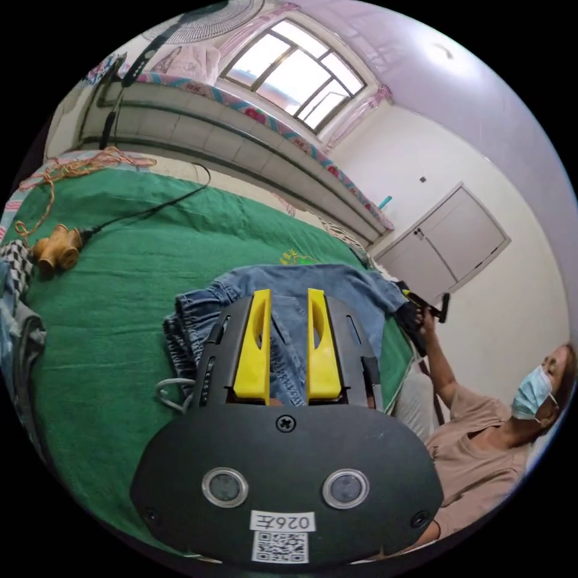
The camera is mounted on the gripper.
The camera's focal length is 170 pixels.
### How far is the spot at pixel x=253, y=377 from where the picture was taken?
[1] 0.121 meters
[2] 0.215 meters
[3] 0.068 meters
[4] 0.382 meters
3

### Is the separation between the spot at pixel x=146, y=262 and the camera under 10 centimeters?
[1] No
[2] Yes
1

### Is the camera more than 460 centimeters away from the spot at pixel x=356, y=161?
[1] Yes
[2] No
2

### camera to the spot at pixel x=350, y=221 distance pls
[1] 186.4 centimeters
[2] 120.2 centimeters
1

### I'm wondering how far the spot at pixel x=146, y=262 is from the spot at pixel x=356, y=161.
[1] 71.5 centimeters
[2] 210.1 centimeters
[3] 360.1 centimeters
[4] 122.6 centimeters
3

